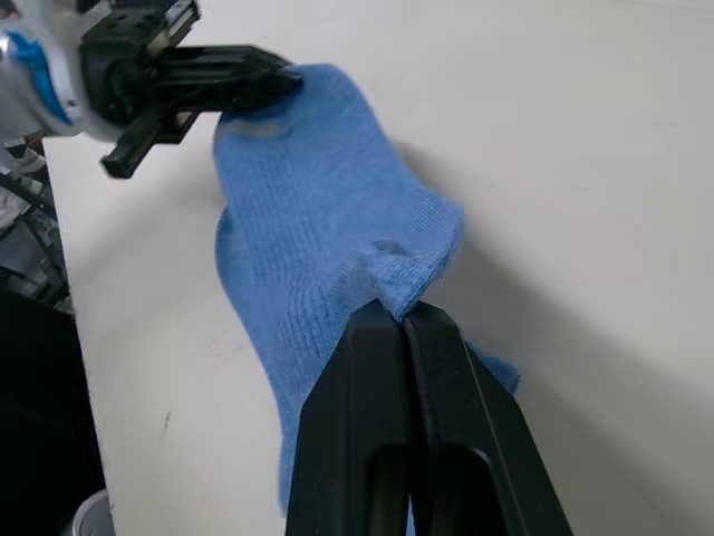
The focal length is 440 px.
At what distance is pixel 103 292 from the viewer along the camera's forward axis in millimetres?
322

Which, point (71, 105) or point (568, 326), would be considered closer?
point (568, 326)

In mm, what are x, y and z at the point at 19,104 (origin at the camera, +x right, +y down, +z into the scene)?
(-180, -87, 228)

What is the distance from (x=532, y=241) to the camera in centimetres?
19.2

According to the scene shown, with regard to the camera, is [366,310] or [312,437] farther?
[366,310]

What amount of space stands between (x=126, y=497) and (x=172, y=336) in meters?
0.087

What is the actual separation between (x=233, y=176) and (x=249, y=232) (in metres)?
0.033

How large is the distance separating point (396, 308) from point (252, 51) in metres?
0.189

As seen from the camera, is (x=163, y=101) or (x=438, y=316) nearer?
(x=438, y=316)

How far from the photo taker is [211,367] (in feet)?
0.779

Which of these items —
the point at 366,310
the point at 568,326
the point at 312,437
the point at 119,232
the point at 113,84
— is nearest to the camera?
the point at 312,437

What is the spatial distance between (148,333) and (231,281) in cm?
7.7

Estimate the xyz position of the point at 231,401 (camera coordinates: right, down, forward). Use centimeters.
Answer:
(-6.4, 6.8, 22.1)

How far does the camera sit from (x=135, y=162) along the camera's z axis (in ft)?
0.684

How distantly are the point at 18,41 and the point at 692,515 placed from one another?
33.1 centimetres

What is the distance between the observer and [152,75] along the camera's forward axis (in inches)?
8.41

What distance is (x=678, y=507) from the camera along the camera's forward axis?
13.0 cm

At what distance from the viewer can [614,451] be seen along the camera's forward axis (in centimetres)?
14.4

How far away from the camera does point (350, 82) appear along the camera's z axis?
218 mm

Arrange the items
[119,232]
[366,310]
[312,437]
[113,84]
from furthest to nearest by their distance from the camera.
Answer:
[119,232], [113,84], [366,310], [312,437]

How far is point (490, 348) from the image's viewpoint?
0.175 m

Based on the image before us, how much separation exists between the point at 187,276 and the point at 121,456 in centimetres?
11.1

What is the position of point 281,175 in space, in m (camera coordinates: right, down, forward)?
(-0.037, -0.045, 0.213)
